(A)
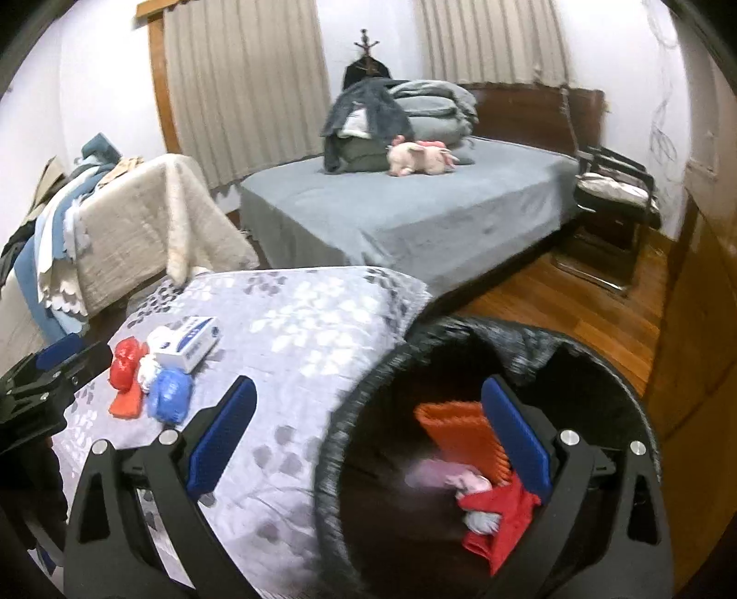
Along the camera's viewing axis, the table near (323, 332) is 0.360m out.
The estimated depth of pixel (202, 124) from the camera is 1.729m.
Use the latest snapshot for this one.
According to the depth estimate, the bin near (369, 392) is 0.243m from the camera.
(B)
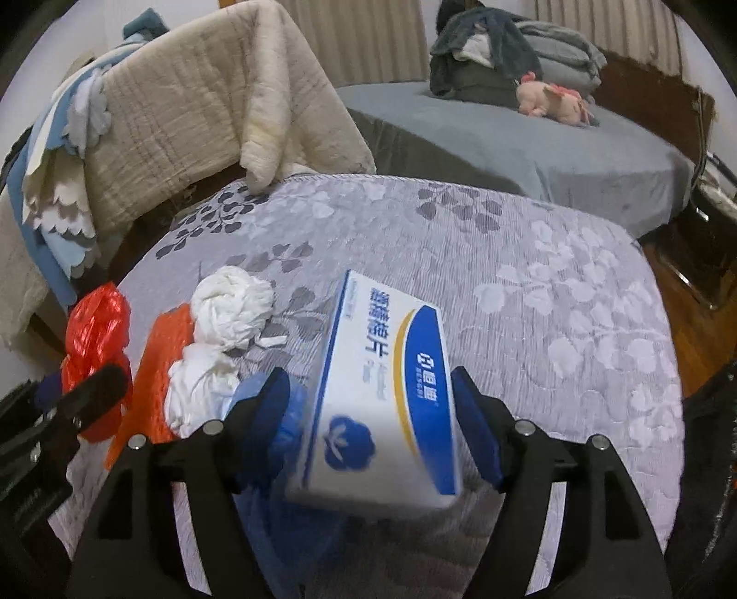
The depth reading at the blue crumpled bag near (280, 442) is 0.085m.
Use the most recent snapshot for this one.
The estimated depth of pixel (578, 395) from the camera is 0.119m.
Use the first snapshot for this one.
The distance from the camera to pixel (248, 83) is 1.747m.
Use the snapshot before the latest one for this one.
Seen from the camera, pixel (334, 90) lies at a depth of 2.253m.
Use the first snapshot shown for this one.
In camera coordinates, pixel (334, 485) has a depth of 0.176m.
